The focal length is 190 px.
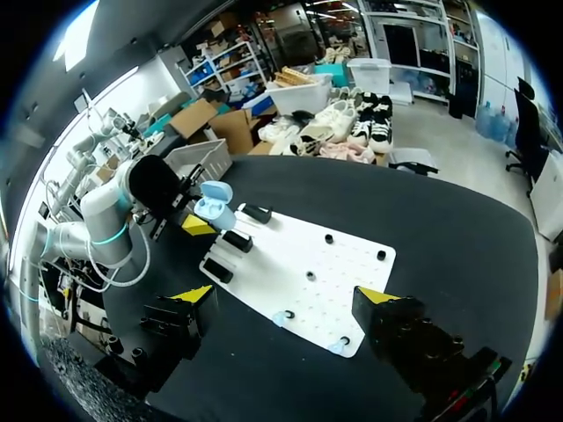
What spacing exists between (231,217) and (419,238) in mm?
264

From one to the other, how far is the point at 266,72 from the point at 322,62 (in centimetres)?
231.9

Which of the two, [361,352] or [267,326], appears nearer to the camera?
[361,352]

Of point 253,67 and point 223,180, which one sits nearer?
point 223,180

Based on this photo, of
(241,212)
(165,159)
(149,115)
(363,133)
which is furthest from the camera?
(149,115)

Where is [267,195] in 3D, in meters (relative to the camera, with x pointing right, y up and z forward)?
(-0.037, 0.052, 0.380)

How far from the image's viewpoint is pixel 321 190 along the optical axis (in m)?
0.343

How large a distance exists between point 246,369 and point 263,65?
3834 mm

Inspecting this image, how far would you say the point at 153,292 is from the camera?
12.95 inches

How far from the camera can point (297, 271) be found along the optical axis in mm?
257

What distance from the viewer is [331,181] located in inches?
13.71

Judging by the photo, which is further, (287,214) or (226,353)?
(287,214)

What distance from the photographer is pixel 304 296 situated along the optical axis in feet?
0.763

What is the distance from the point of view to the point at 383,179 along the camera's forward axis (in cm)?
31.0

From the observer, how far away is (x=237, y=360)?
21.0cm

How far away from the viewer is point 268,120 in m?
1.830

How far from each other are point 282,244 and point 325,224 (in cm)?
7.7

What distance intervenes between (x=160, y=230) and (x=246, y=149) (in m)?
1.486

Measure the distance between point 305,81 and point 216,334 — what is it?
1.345 m

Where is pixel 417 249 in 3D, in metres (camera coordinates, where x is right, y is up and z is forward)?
(0.194, -0.042, 0.221)

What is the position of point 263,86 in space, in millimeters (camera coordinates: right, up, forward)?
(-425, 2585, 2877)

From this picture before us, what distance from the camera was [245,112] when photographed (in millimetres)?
1357

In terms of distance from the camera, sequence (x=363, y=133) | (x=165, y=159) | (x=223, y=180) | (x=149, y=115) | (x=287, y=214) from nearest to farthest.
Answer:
1. (x=287, y=214)
2. (x=223, y=180)
3. (x=165, y=159)
4. (x=363, y=133)
5. (x=149, y=115)
